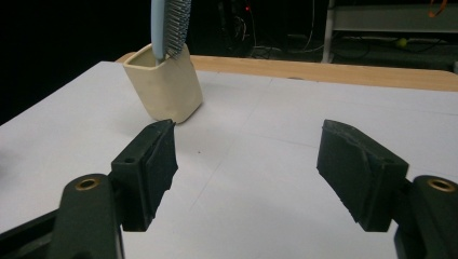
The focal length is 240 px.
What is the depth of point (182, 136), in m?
0.367
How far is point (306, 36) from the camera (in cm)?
192.8
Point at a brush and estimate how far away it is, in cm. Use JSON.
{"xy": [171, 11], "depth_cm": 27.9}
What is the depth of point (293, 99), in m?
0.380
